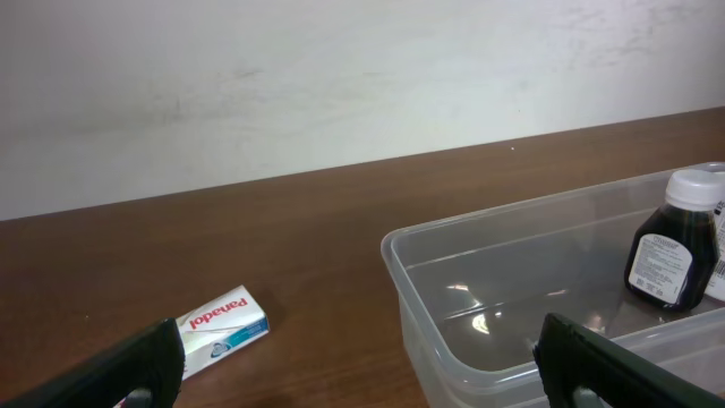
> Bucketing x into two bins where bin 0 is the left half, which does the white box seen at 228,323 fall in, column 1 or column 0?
column 0
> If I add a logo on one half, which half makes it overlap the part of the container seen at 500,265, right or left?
right
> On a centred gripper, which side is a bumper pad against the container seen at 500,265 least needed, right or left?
left
